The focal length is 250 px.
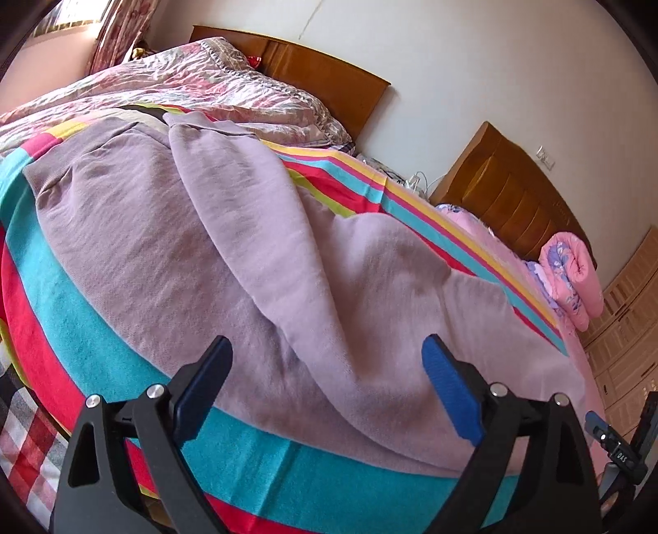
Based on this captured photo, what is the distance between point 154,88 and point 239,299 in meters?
1.33

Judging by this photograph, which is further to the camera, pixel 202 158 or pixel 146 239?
pixel 202 158

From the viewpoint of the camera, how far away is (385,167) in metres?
1.48

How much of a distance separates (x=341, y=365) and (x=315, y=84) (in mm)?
1631

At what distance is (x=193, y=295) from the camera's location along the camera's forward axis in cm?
14.1

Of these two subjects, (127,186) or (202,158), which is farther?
(202,158)

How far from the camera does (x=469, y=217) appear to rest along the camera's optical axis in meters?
1.24

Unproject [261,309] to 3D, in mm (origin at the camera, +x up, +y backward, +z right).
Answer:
(-24, -150, -40)

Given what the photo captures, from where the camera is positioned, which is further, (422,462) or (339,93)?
(339,93)

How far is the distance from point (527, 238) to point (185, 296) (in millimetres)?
1945

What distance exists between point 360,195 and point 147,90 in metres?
1.18

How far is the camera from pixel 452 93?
3.736 ft

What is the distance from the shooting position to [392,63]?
44.08 inches

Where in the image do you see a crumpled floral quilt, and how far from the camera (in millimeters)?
[214,82], 981 millimeters

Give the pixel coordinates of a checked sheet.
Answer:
[25, 452]

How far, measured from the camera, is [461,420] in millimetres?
67

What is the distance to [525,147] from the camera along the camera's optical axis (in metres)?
1.17

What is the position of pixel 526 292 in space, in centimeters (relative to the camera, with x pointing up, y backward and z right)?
(-5.8, -50.3, 51.1)

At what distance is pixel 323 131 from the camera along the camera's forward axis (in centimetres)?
121.7
